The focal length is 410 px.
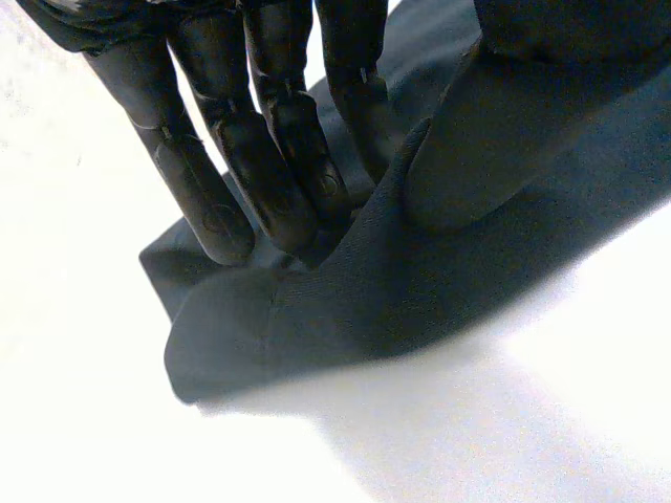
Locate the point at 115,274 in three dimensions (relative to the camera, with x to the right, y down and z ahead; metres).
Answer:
(-0.230, 0.020, 0.428)

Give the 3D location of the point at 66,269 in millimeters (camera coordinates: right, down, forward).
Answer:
(-305, 17, 462)

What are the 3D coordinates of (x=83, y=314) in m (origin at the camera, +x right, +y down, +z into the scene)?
(-0.249, 0.059, 0.402)

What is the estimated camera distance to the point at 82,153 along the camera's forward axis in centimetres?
46.5

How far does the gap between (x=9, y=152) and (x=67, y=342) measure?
0.694 feet

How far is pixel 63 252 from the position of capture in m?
0.46

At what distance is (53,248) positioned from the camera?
452mm

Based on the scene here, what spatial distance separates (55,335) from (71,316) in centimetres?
2.2

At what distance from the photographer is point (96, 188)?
0.48 metres

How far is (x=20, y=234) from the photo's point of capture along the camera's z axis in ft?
1.42

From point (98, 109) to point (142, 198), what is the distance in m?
0.11

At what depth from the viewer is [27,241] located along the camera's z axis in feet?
1.43

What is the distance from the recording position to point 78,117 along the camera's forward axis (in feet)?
1.51

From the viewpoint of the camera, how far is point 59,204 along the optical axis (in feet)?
1.49

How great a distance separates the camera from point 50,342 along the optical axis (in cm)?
40.0
